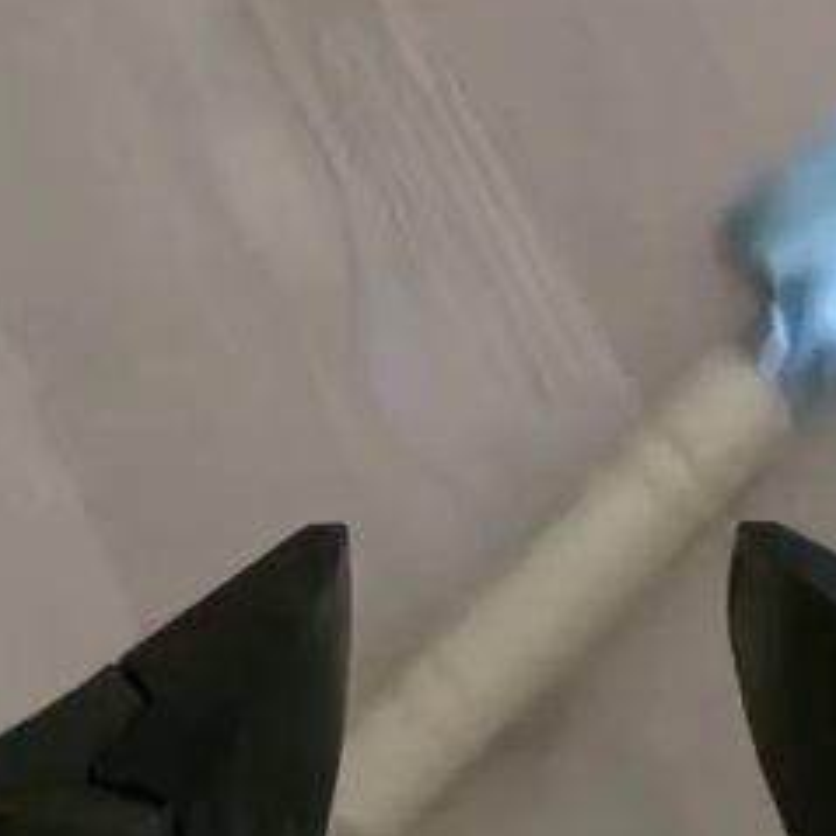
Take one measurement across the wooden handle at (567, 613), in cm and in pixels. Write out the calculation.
True span ≈ 1.7 cm
Opposite edges: (518, 565), (596, 641)
Apparent span = √((596 − 518)² + (641 − 565)²) = 109 px
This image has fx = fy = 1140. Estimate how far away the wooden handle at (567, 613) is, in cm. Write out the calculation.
Distance from the camera = focal length × true span / apparent span = 1140 × 1.7 / 109 = 17.8 cm
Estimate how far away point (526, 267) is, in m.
0.199
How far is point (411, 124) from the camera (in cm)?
20.7
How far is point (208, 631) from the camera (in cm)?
8.0
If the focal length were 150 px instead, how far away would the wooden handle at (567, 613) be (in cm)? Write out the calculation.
Distance from the camera = focal length × true span / apparent span = 150 × 1.7 / 109 = 2.3 cm
